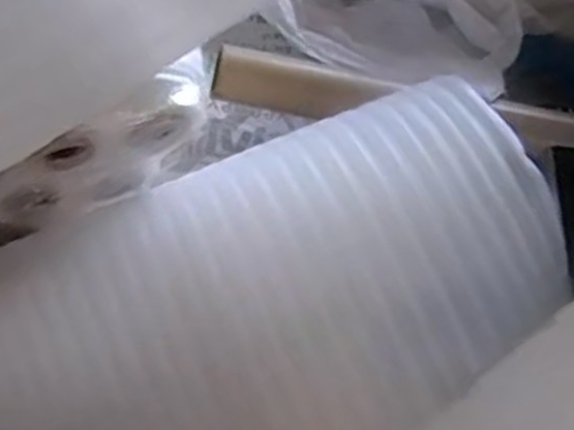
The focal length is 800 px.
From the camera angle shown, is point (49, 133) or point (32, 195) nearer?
point (49, 133)

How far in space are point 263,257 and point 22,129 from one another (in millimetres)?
614

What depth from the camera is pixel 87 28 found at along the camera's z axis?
1.566 ft

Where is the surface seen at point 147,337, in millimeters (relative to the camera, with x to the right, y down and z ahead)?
(-183, 160, 1050)

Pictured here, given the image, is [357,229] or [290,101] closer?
[357,229]

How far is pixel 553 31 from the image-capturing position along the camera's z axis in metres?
1.609

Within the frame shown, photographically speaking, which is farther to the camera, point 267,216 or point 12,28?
point 267,216

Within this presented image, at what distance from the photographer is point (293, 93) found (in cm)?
135.4

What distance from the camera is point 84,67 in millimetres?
483

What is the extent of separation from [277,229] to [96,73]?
618 millimetres

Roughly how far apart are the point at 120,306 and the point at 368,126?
42.1 centimetres

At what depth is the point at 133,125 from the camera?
1.032 meters

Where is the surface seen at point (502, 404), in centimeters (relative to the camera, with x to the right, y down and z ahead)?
(5.9, 5.4, 26.0)

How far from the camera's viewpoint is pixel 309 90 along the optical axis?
1.352 metres

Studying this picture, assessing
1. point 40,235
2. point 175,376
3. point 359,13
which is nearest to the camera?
point 175,376

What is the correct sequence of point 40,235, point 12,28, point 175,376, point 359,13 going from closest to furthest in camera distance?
point 12,28
point 175,376
point 40,235
point 359,13

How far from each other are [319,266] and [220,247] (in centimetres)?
12.8

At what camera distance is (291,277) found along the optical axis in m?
1.055

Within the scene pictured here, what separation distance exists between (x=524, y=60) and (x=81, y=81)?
129.2cm

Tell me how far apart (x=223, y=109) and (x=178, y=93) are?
1.218ft

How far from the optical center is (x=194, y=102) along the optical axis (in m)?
1.063

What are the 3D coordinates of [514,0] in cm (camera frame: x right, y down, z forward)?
(38.4, -37.8, 149.3)

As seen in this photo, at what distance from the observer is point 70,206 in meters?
1.149
